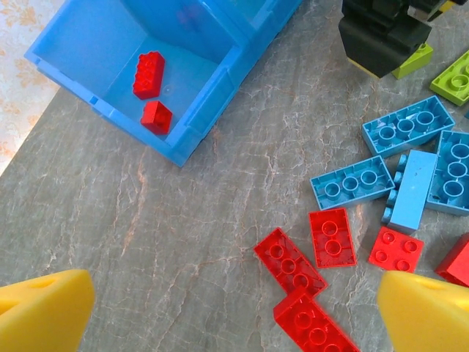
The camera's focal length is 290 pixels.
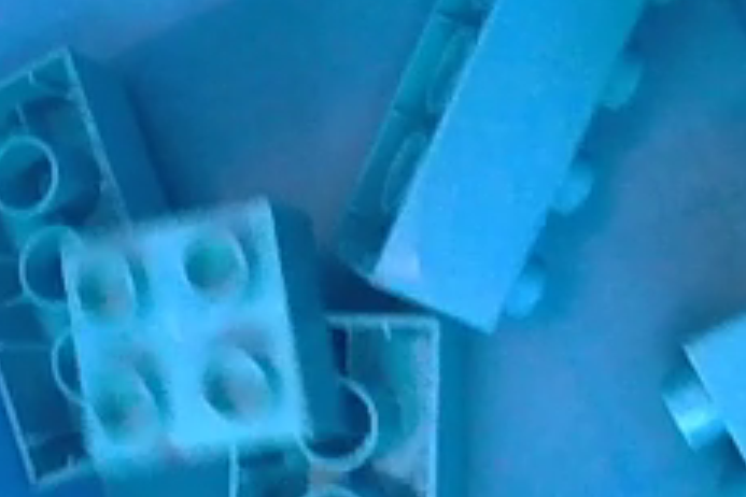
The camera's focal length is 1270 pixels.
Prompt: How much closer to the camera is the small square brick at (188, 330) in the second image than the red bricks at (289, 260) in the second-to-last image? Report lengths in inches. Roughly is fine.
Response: 3

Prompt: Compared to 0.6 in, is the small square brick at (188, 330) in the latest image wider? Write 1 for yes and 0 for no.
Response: 1

